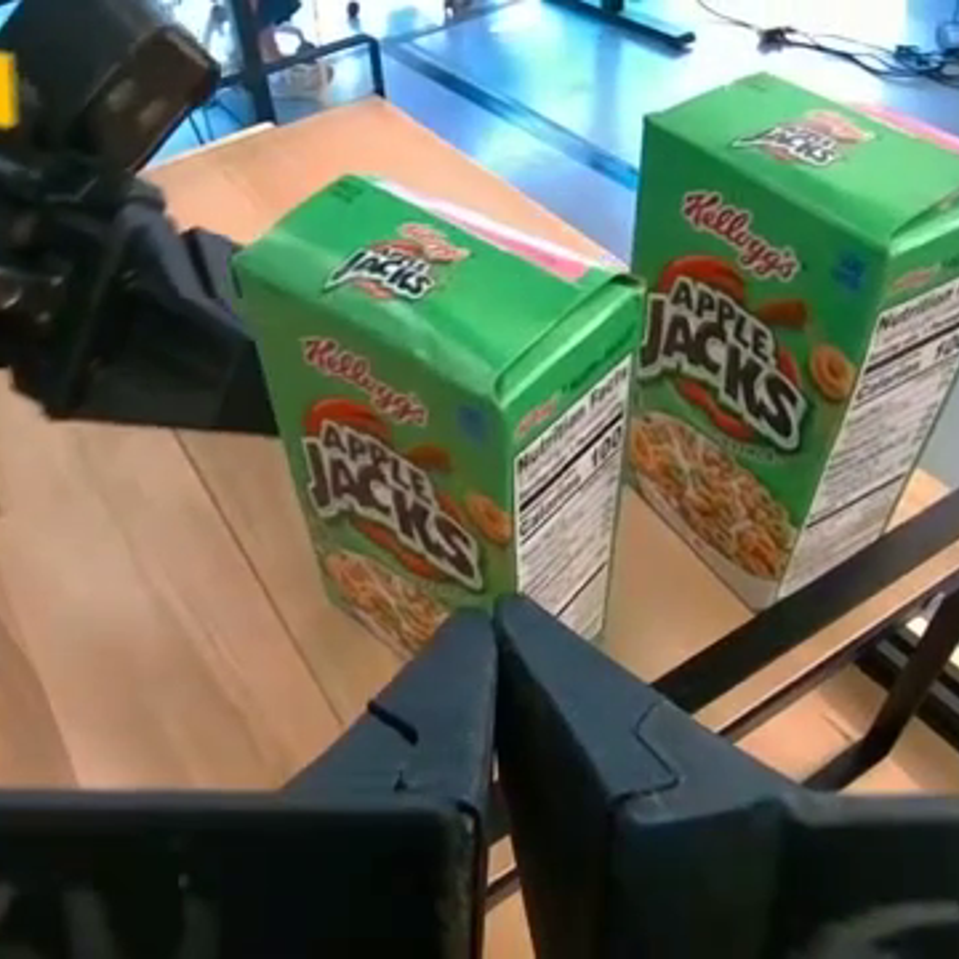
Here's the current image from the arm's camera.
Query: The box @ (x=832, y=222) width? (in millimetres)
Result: The box @ (x=832, y=222) measures 81mm across.
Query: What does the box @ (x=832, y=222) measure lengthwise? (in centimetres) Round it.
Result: The longest side of the box @ (x=832, y=222) is approximately 12cm.
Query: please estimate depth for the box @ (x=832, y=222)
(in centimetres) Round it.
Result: The box @ (x=832, y=222) has a depth from the camera of 17cm.
